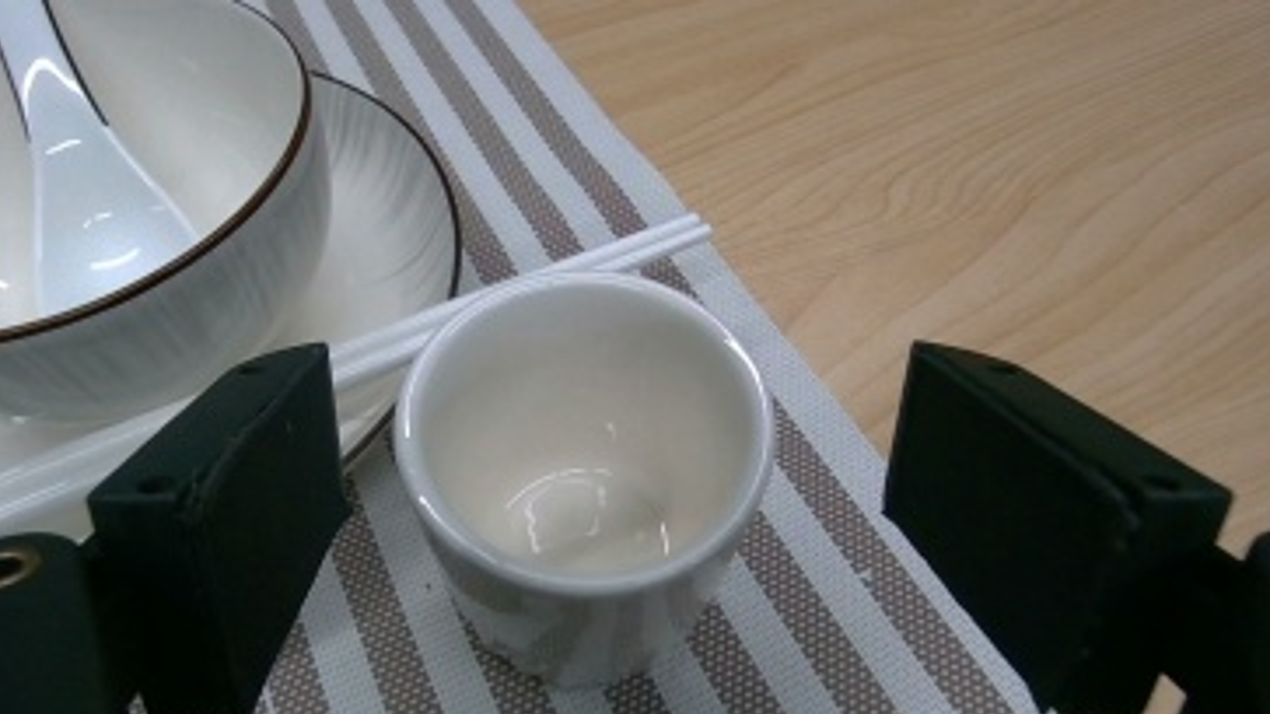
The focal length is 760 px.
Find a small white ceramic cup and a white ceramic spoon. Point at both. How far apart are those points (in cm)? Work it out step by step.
Small white ceramic cup: pixel (582, 411), depth ≈ 17.3 cm
White ceramic spoon: pixel (113, 229), depth ≈ 19.0 cm
Offset across the image ≈ 12.7 cm
Depth offset = 19.0 - 17.3 = 1.7 cm
Total distance = sqrt(offset across the image^2 + depth offset^2) = sqrt(12.7^2 + 1.7^2) = 12.8 cm
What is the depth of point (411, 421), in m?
0.130
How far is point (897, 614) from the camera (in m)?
0.180
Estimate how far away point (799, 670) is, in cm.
17.3
